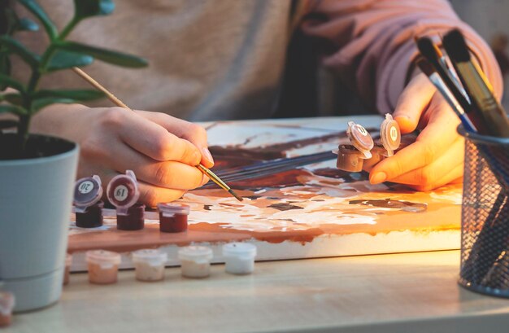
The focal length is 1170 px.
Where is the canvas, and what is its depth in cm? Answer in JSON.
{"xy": [293, 200], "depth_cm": 87.8}
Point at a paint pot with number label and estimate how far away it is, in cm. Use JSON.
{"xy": [126, 201], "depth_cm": 80.8}
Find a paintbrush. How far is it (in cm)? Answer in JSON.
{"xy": [124, 106], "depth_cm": 88.9}
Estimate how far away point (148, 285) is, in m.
0.744
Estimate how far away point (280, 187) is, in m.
0.915
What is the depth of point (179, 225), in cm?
79.8
